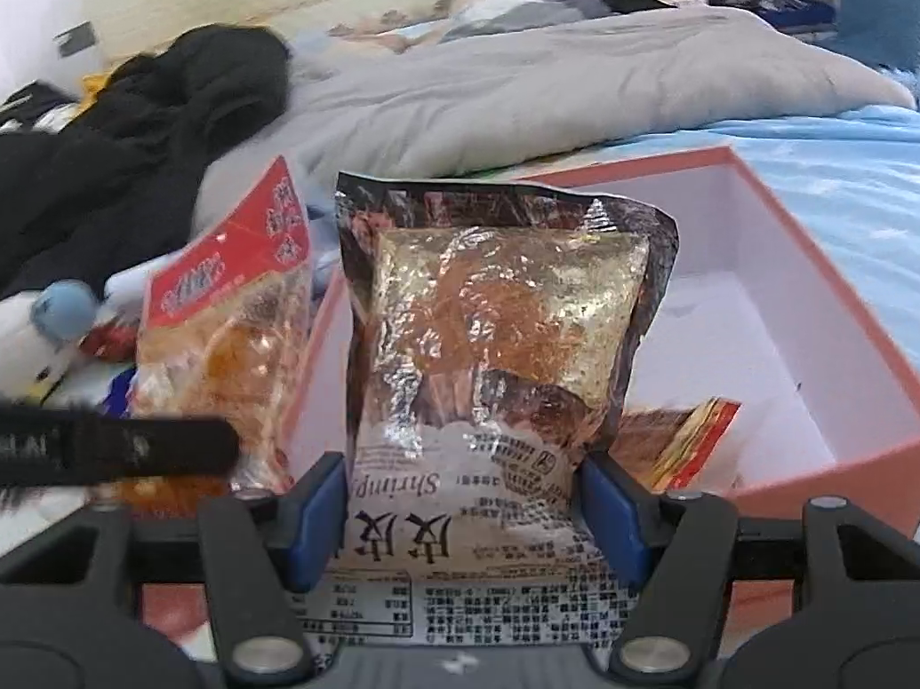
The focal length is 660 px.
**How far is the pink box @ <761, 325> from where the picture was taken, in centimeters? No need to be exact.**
47 cm

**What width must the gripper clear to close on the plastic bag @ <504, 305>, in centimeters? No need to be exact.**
6 cm

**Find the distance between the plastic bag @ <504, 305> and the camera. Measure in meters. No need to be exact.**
0.14 m

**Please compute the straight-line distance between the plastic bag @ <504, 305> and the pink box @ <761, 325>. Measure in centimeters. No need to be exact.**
40 cm

